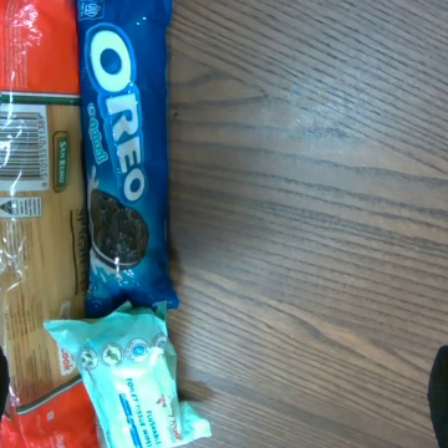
<question>In the left-right direction, how far is the blue Oreo packet @ [121, 24] from the fingers, in cm?</question>
<answer>4.5 centimeters left.</answer>
<question>how far is the orange cracker pack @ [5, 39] in front of gripper along the direction its pointing
[cm]</question>
<answer>14.0 centimeters forward.</answer>
<question>Before approaching the orange cracker pack, how far must I move horizontally and vertically to be lined up, in cm?</question>
<answer>It needs 9.9 centimeters left and 6.8 centimeters up.</answer>
<question>How far is the blue Oreo packet @ [121, 24] in front of your fingers, counting only the direction they point, in cm?</question>
<answer>I'd say 15.2 centimeters.</answer>
